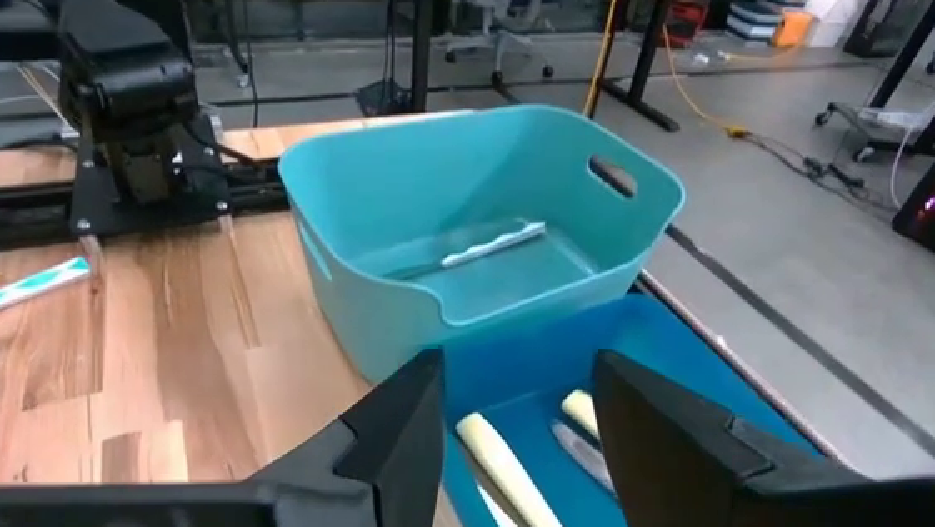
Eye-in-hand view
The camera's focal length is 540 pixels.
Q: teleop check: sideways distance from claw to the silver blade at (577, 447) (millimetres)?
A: right 57 mm
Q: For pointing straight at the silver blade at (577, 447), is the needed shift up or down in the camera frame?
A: down
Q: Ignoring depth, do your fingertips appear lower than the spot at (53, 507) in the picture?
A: no
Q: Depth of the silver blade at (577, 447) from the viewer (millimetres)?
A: about 360 mm
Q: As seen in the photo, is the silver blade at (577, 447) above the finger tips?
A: no
